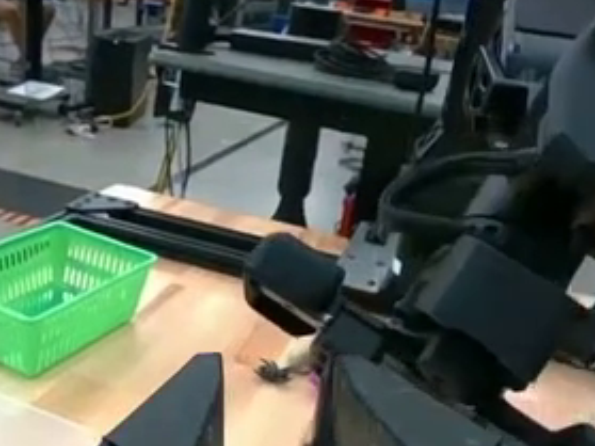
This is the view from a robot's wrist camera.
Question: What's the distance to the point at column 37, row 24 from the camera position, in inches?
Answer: 171.5

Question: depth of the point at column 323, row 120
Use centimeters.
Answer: 101.2

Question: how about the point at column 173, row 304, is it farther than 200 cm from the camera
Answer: No

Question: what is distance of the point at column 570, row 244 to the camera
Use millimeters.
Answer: 296

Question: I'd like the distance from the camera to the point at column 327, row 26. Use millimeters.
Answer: 1327

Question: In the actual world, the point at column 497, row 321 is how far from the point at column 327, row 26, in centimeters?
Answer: 113.5

